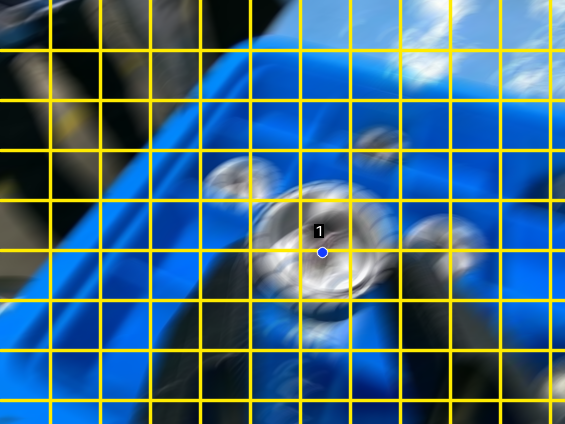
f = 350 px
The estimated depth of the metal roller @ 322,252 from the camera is 8.6 cm.
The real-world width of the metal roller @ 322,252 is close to 3.3 cm.
